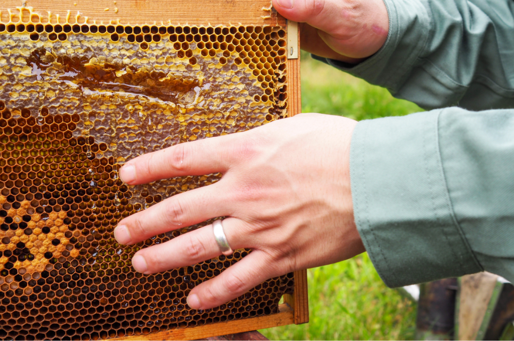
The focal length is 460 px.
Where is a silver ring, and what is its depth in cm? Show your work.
Pixel: (221, 238)
Opposite edges: (214, 220), (228, 255)
Size in pixels = sqrt((228 - 214)^2 + (255 - 220)^2) = 38 px
True size ≈ 2.4 cm
Depth = focal length * true size / size in pixels = 460 * 2.4 / 38 = 29.1 cm
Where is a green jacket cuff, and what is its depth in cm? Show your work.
Pixel: (405, 201)
Opposite edges: (382, 119), (427, 281)
Size in pixels = sqrt((427 - 382)^2 + (281 - 119)^2) = 168 px
True size ≈ 9.6 cm
Depth = focal length * true size / size in pixels = 460 * 9.6 / 168 = 26.3 cm
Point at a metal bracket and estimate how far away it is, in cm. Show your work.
Pixel: (292, 40)
Opposite edges: (292, 21), (292, 58)
Size in pixels = 58 - 21 = 37 px
True size ≈ 2.8 cm
Depth = focal length * true size / size in pixels = 460 * 2.8 / 37 = 34.8 cm
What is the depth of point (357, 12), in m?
0.373
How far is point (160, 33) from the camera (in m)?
0.331
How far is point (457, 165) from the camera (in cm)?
25.0
